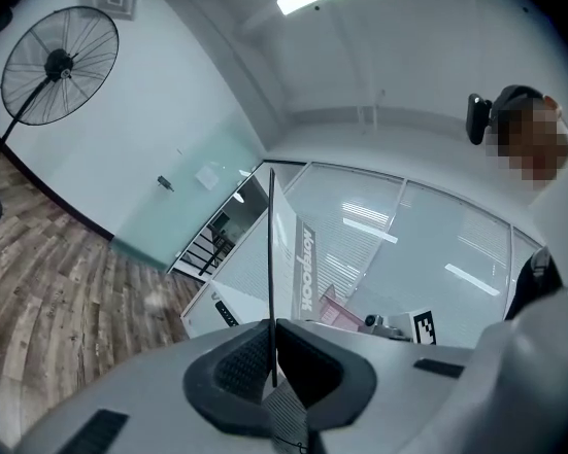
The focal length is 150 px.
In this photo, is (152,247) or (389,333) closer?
(389,333)

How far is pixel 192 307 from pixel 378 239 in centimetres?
175.3

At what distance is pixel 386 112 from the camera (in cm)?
165.4

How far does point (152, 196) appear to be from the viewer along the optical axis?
140.2cm

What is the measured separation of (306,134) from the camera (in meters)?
2.290

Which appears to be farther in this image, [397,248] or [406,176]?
[406,176]

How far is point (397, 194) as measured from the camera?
3.960 feet

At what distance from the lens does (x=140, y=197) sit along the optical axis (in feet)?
4.315

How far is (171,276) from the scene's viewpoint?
71.66 inches

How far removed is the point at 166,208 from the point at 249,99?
1881 mm

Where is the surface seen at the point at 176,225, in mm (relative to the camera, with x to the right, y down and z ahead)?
(-1348, -33, 1713)

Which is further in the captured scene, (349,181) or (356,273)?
(349,181)

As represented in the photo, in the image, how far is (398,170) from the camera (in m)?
1.309

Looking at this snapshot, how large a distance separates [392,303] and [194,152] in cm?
234.0

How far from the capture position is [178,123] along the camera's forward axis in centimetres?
136.5

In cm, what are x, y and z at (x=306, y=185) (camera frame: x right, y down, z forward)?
(24.3, -44.1, 164.5)

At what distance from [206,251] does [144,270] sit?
1.187 metres

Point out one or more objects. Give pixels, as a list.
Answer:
- notebook (271, 274)
